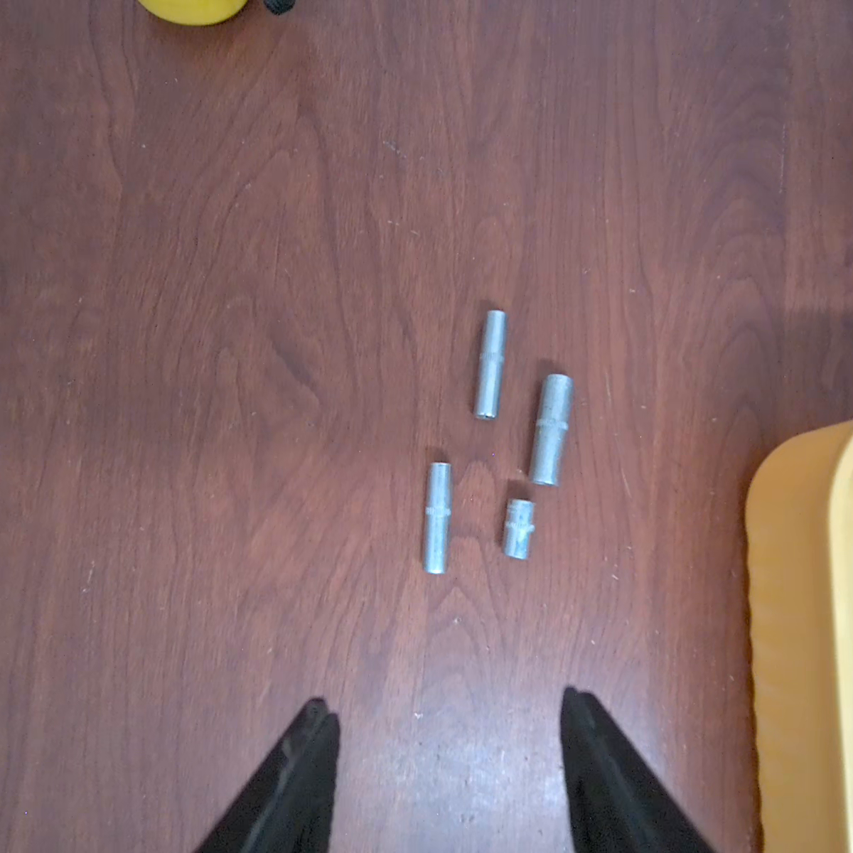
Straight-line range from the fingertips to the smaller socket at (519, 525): 12.5 centimeters.
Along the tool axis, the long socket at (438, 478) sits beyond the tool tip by 12.2 centimeters.
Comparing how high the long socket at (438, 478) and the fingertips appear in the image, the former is higher.
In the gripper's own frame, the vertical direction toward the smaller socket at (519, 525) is down.
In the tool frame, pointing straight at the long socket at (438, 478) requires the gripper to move down.
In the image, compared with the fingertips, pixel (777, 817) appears lower.
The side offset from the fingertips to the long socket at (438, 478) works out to 0.9 centimeters to the left.
